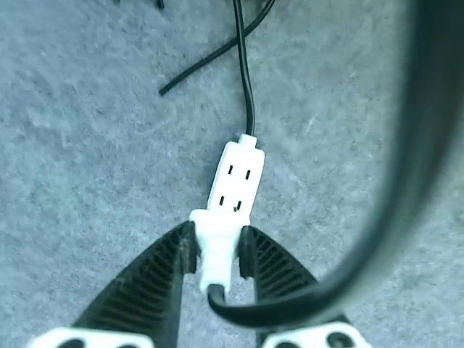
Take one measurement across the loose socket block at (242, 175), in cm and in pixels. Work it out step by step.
Physical span ≈ 2.9 cm
Edges: (217, 168), (259, 180)
Span in the image = sqrt((259 - 217)^2 + (180 - 168)^2) = 44 px
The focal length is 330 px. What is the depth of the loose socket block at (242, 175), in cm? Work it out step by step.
Depth = focal length * physical span / span in the image = 330 * 2.9 / 44 = 21.8 cm
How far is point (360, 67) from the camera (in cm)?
23.2
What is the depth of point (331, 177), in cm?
23.8
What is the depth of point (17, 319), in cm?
23.3
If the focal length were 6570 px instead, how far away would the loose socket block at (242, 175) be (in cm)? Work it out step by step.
Depth = focal length * physical span / span in the image = 6570 * 2.9 / 44 = 433.0 cm
